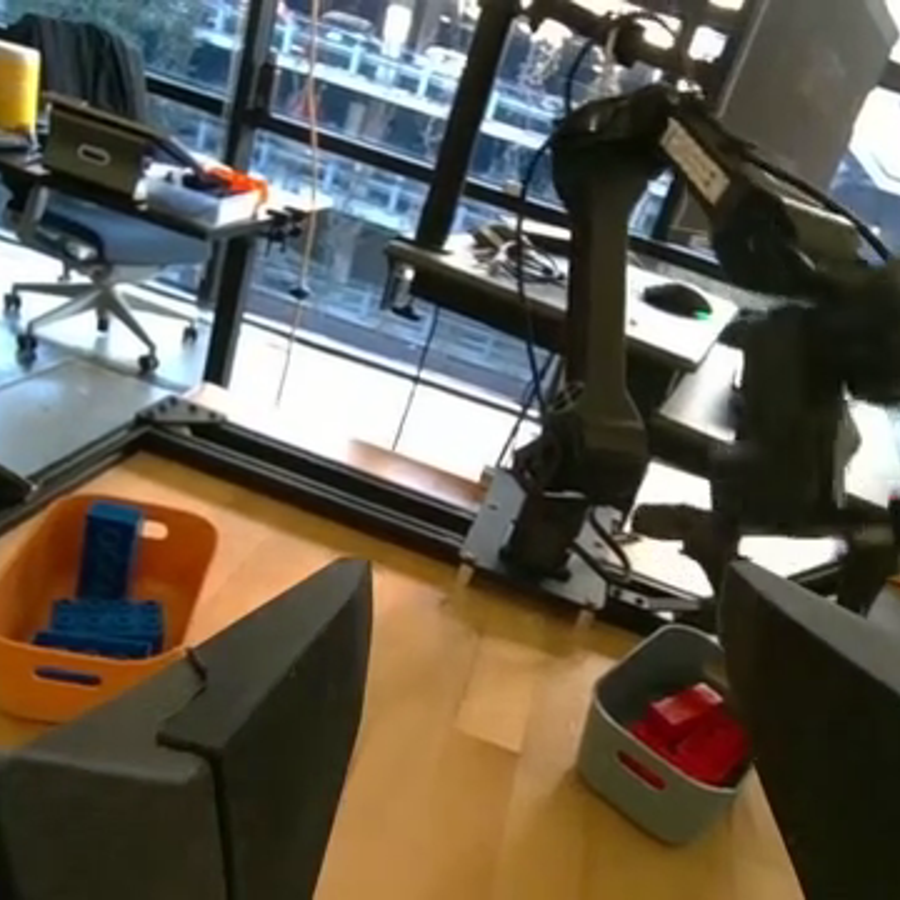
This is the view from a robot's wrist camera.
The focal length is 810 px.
Fingertips: closer than 0.3 m to the orange tray @ 53,686? Yes or no?
=> no
